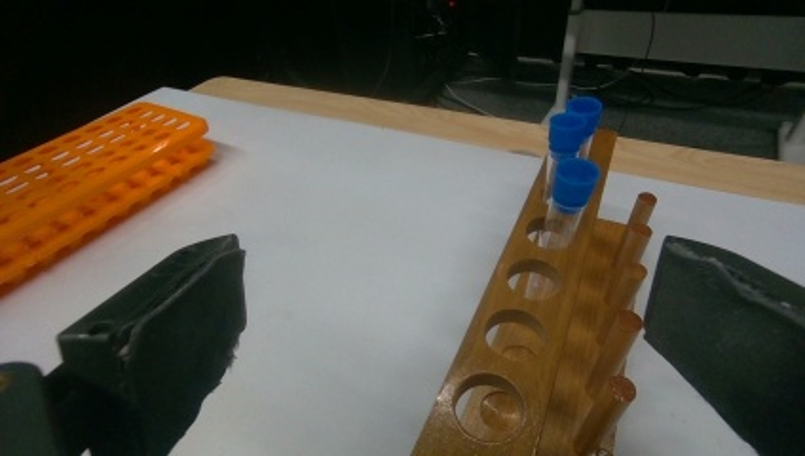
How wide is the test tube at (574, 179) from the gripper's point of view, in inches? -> 0.5 inches
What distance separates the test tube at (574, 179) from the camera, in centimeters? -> 15.9 centimeters
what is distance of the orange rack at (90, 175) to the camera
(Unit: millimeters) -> 360 millimeters
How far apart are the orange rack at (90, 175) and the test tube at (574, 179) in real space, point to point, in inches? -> 15.6 inches
